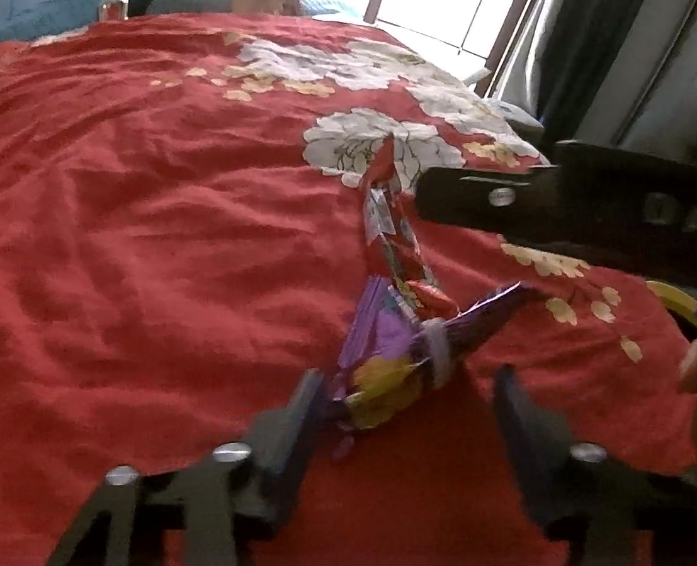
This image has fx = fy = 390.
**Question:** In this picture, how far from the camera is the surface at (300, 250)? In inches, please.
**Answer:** 6.7 in or so.

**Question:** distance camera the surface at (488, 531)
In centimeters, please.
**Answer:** About 10.0 cm.

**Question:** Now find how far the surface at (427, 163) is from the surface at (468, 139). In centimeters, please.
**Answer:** Close to 5.8 cm.

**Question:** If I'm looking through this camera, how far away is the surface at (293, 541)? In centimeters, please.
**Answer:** The surface at (293, 541) sits about 9.2 cm away.

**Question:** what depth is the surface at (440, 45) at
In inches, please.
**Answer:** That's 77.1 in.

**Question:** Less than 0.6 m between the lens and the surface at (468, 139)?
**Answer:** yes

